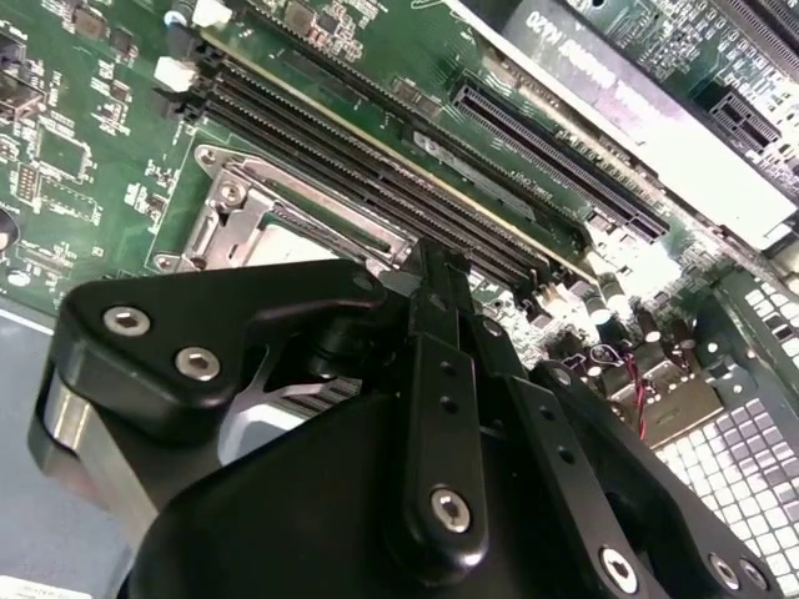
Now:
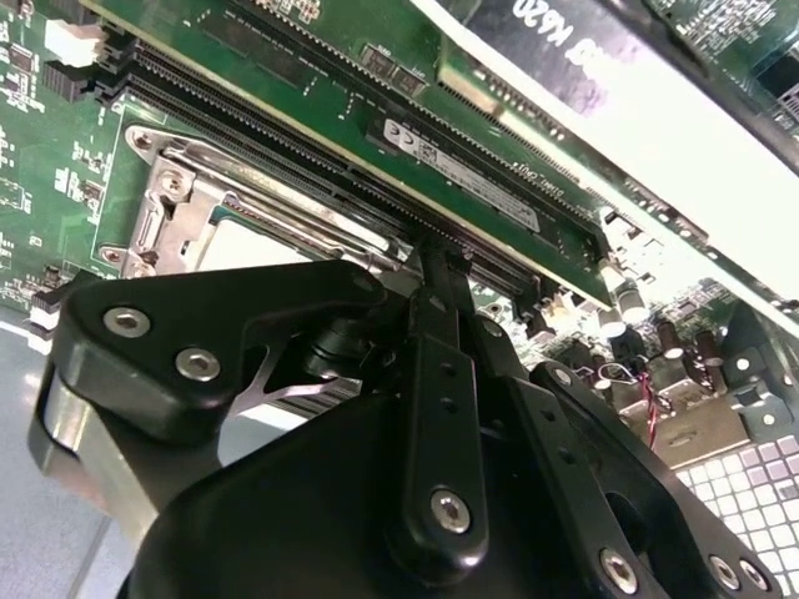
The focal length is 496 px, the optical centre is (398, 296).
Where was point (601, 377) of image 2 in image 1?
[591, 361]
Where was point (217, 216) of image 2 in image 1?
[265, 222]
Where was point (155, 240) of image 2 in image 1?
[207, 245]
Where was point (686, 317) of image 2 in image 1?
[660, 306]
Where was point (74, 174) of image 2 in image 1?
[143, 188]
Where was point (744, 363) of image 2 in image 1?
[714, 346]
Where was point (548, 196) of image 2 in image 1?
[540, 199]
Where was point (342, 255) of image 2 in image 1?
[368, 256]
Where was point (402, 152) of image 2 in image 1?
[428, 154]
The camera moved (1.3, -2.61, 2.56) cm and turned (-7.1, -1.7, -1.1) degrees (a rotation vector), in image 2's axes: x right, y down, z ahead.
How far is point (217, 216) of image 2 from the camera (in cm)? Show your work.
In image 1: (265, 222)
Lens distortion: small
Without the rotation = (265, 222) rotated by (7.1, 1.7, 1.1) degrees = (279, 156)
Shift in x = 279 - 217 = 62 px
Pixels from centre = 279 - 398 = -119 px
Depth = (focal length * move right - pixels from centre * move ahead) / shift = (496 * 1.3 - (-119) * 2.56) / 62 = (644.8 - (-304.64)) / 62 = 949.44 / 62 = 15.3 cm
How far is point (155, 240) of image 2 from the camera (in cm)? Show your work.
In image 1: (207, 245)
Lens distortion: small
Without the rotation = (207, 245) rotated by (7.1, 1.7, 1.1) degrees = (222, 179)
Shift in x = 222 - 155 = 67 px
Pixels from centre = 222 - 398 = -176 px
Depth = (focal length * move right - pixels from centre * move ahead) / shift = (496 * 1.3 - (-176) * 2.56) / 67 = (644.8 - (-450.56)) / 67 = 1095.36 / 67 = 16.3 cm
